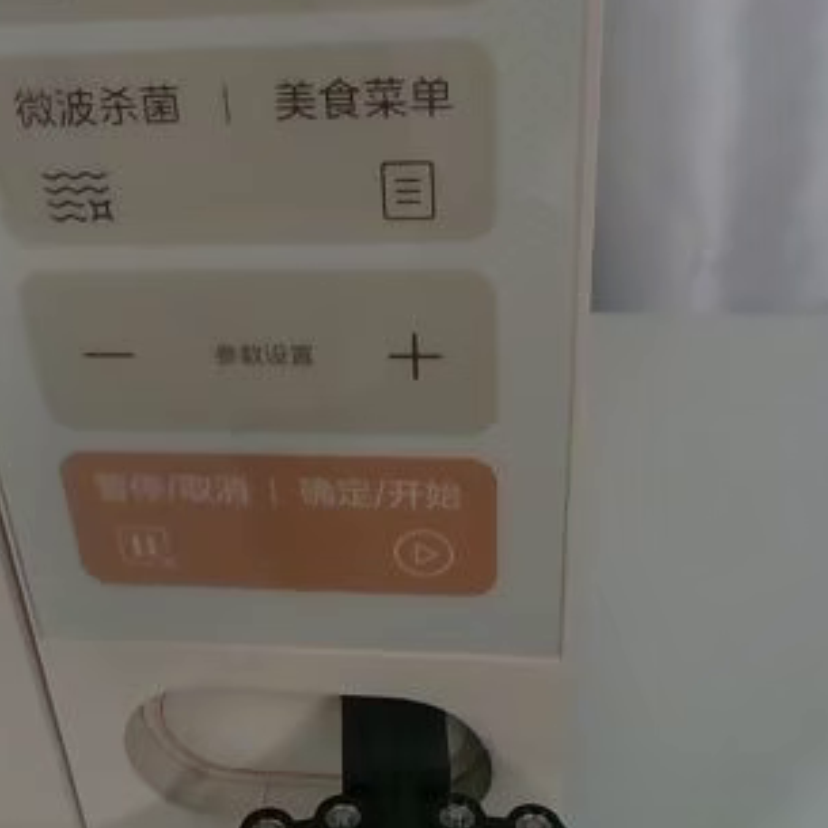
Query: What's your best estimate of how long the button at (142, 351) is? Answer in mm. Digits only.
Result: 59
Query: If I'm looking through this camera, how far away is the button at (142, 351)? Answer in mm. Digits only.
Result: 135
